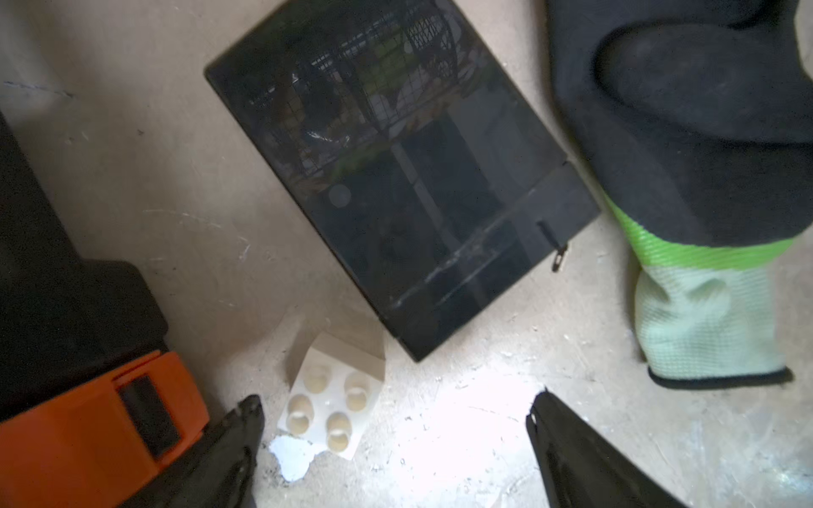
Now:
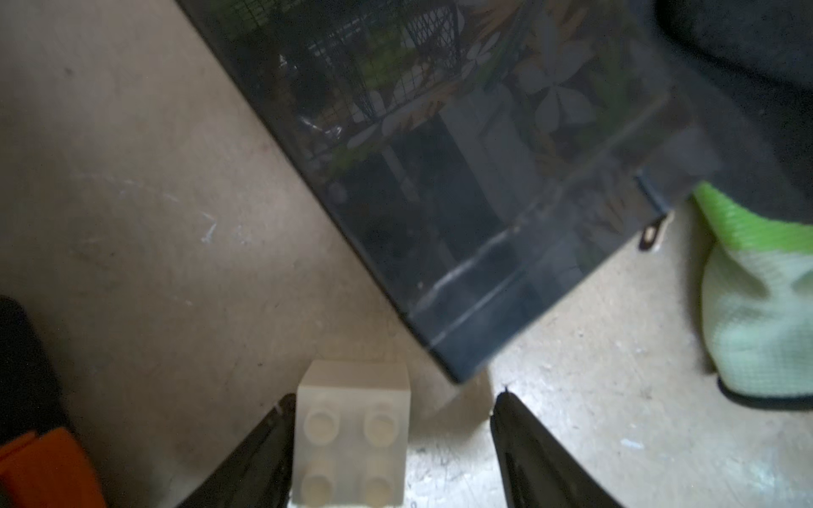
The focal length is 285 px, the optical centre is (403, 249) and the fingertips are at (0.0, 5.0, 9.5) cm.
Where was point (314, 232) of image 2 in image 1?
[323, 249]
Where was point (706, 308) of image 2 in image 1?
[637, 309]
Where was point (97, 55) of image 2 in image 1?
[161, 119]
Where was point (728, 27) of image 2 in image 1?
[642, 91]
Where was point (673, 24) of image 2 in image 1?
[602, 85]
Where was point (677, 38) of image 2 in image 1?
[610, 93]
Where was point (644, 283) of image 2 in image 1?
[588, 289]
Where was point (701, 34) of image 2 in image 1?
[623, 94]
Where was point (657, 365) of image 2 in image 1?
[600, 355]
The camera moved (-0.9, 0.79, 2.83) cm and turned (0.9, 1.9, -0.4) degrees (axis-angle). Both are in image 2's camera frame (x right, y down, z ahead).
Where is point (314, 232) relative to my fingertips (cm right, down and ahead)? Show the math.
In image 1: (323, 249)
Lens distortion: small
Corrected for the turn = (323, 249) rotated by (-0.9, -1.9, 0.4) degrees = (313, 253)
Shift in y = 253 - 232 = 21 px
Pixels from centre = 253 - 249 = 4 px
Depth = (focal length * move down - pixels from centre * move ahead) / shift = (285 * 0.79 - 4 * 2.83) / 21 = (225.15 - 11.32) / 21 = 213.83 / 21 = 10.2 cm
Right of the camera = (x - centre x) * depth / focal length = (314 - 403) * 10.2 / 285 = -3.2 cm
Down from the camera = (y - centre y) * depth / focal length = (232 - 249) * 10.2 / 285 = -0.6 cm
From the fingertips = (right, down, depth) - fingertips = (-3.2, -0.6, 10.2) - (0.0, 5.0, 9.5) = (-3.2, -5.6, 0.7) cm
Between the fingers? no
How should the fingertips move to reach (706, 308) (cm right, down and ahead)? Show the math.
In image 1: (637, 309)
Lens distortion: small
Corrected for the turn = (637, 309) rotated by (-0.9, -1.9, 0.4) degrees = (622, 314)
Shift in x = 622 - 706 = -84 px
Pixels from centre = 622 - 403 = 219 px
Depth = (focal length * move right - pixels from centre * move ahead) / shift = (285 * (-0.9) - 219 * 2.83) / (-84) = (-256.5 - 619.77) / (-84) = -876.27 / (-84) = 10.4 cm
Right of the camera: about 11.1 cm
Down from the camera: about 2.0 cm
From the fingertips = (right, down, depth) - fingertips = (11.1, 2.0, 10.4) - (0.0, 5.0, 9.5) = (11.1, -3.0, 0.9) cm
Between the fingers? no
